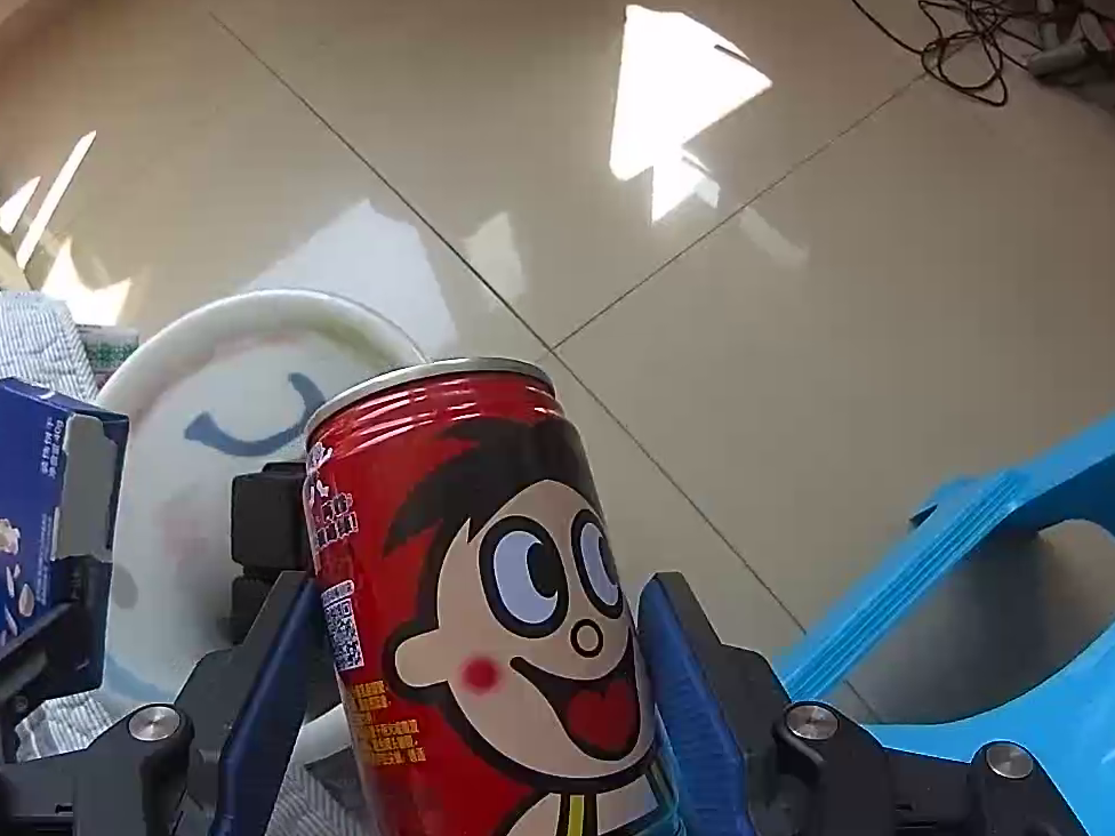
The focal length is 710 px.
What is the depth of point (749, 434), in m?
0.540
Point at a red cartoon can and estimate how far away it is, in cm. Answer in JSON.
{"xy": [495, 694], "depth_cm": 9.1}
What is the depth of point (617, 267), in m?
0.627
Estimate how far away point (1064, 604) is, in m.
0.419
